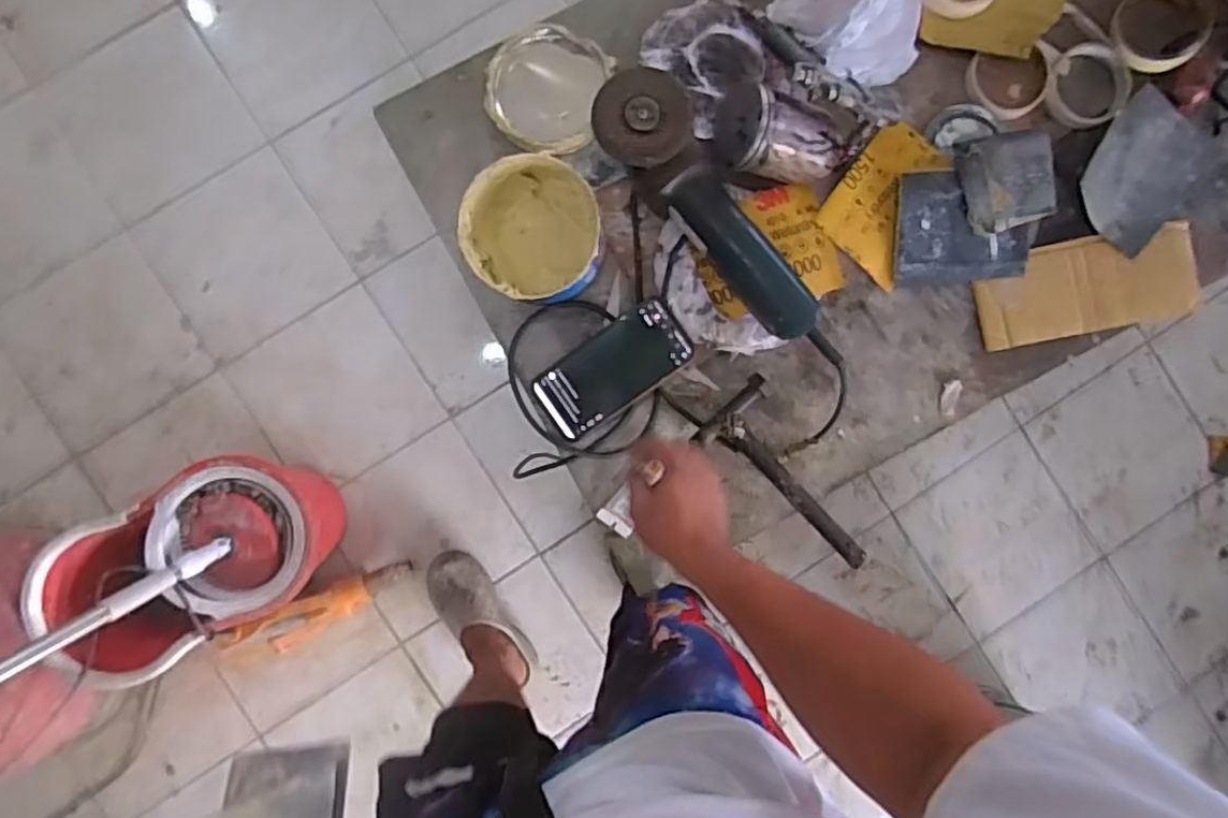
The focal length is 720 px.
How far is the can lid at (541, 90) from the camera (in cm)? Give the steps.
Edge pixels: (550, 22), (550, 153)
True span across the line of sight ≈ 13.2 cm
Span in pixels = 153 - 22 = 131 px
Distance = focal length × true span / span in pixels = 720 × 13.2 / 131 = 72.5 cm
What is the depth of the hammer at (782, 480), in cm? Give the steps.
Edge pixels: (697, 423), (866, 559)
True span across the line of sight ≈ 21.9 cm
Span in pixels = √((866 - 697)² + (559 - 423)²) = 217 px
Distance = focal length × true span / span in pixels = 720 × 21.9 / 217 = 72.7 cm
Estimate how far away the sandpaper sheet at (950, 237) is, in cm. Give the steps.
Edge pixels: (896, 229), (1034, 229)
True span across the line of sight ≈ 14.2 cm
Span in pixels = 1034 - 896 = 138 px
Distance = focal length × true span / span in pixels = 720 × 14.2 / 138 = 74.1 cm
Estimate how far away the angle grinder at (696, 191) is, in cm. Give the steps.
Edge pixels: (618, 71), (785, 339)
True span across the line of sight ≈ 30.0 cm
Span in pixels = √((785 - 618)² + (339 - 71)²) = 316 px
Distance = focal length × true span / span in pixels = 720 × 30.0 / 316 = 68.4 cm
